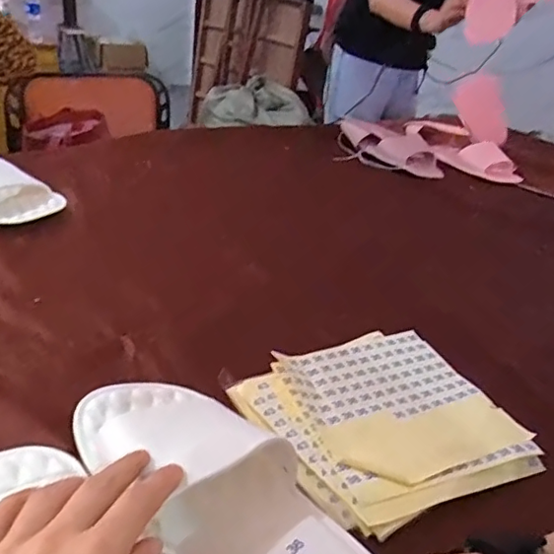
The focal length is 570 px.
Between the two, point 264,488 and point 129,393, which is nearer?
point 264,488

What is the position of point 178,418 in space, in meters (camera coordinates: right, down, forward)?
(-0.071, 0.102, 0.408)

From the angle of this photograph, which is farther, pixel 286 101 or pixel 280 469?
pixel 286 101

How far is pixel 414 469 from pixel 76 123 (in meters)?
1.26

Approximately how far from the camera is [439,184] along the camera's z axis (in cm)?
116.4

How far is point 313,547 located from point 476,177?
100.1cm

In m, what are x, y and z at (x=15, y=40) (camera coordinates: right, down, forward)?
(-0.451, -0.407, 0.978)

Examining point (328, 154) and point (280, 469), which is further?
point (328, 154)

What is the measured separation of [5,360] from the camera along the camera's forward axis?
47.3 centimetres

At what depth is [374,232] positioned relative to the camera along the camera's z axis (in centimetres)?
126.3

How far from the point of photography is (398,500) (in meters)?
0.39

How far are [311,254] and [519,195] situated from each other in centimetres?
46.0

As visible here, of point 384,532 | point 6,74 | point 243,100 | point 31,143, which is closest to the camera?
point 384,532

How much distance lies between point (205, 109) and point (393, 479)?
2559mm

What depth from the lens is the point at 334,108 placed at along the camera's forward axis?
1.78m

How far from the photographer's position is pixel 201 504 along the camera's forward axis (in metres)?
0.35

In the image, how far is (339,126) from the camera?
4.034ft

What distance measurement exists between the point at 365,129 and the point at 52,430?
951 mm

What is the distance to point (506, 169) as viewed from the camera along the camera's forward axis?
117.2 cm

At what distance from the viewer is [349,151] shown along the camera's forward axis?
118.6 centimetres

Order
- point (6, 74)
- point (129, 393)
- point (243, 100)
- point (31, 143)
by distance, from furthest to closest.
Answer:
point (243, 100)
point (31, 143)
point (6, 74)
point (129, 393)

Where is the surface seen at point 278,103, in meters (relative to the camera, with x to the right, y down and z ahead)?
(0.007, -0.870, 2.836)

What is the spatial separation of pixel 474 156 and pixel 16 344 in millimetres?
981
